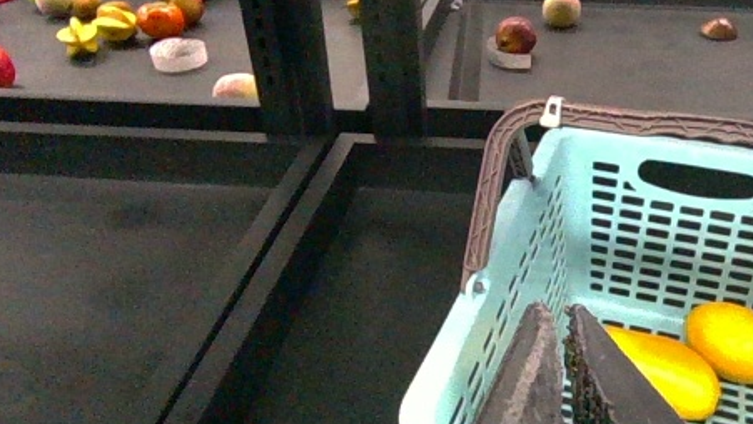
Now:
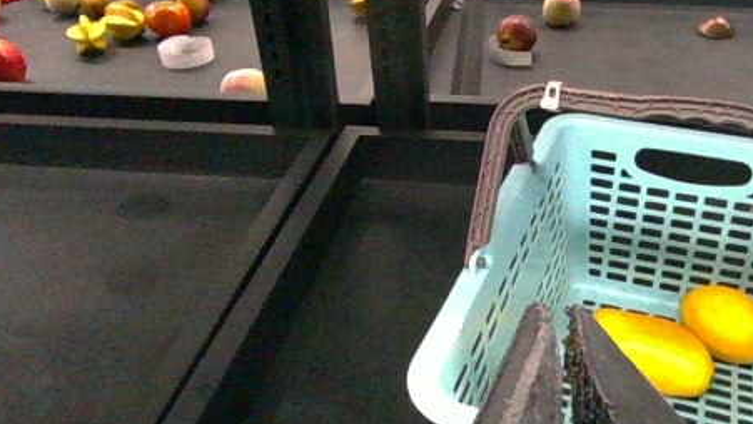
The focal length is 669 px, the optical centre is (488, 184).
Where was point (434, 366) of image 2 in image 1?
[429, 401]
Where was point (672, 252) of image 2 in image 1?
[676, 267]
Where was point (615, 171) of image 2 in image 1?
[617, 183]
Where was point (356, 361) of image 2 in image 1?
[349, 381]
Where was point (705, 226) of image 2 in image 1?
[711, 240]
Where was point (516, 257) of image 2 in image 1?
[515, 278]
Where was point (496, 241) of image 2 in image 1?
[494, 263]
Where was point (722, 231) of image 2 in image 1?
[728, 245]
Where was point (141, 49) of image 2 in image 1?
[133, 51]
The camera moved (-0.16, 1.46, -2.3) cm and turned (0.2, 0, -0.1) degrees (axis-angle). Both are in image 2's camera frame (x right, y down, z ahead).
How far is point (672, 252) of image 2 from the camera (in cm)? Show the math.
In image 1: (676, 267)
Lens distortion: small
Corrected for the turn = (676, 267) rotated by (-0.2, 0, 0.1) degrees = (676, 270)
Shift in y = 270 − 252 = 18 px
Pixels from centre = 270 − 184 = 86 px
Depth = (focal length × move down − pixels from centre × move ahead) / shift = (669 × 1.46 − 86 × (-2.3)) / 18 = (976.74 − (-197.8)) / 18 = 1174.54 / 18 = 65.3 cm
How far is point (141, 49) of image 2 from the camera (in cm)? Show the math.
In image 1: (133, 51)
Lens distortion: small
Corrected for the turn = (133, 51) rotated by (-0.2, 0, 0.1) degrees = (133, 53)
Shift in x = 133 − 141 = -8 px, too small to triangulate
Depth ≈ 134.4 cm
